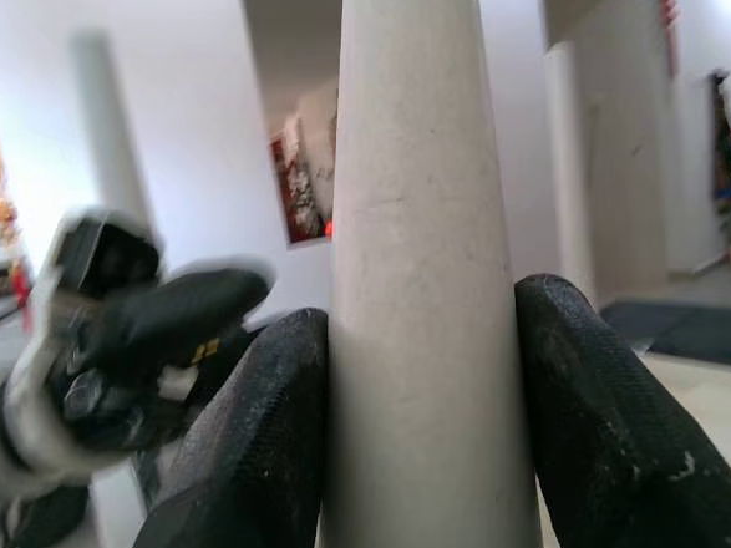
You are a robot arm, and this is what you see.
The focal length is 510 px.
Which is closer: the spot at pixel 385,390, the spot at pixel 39,424?
The spot at pixel 385,390 is closer to the camera.
Let me check the distance from the spot at pixel 47,262 to the spot at pixel 694,439. I need it in cm. Roughly is fine.
It comes to 24 centimetres.
Which is nearest the camera out of the spot at pixel 47,262 and the spot at pixel 456,298?
It looks like the spot at pixel 456,298 is nearer.
Is the separation between the spot at pixel 468,463 and the camera under 3 centimetres? Yes or no?
No.
Which object, the spot at pixel 488,237 or the spot at pixel 694,439, has more distance to the camera?
The spot at pixel 488,237 is further.
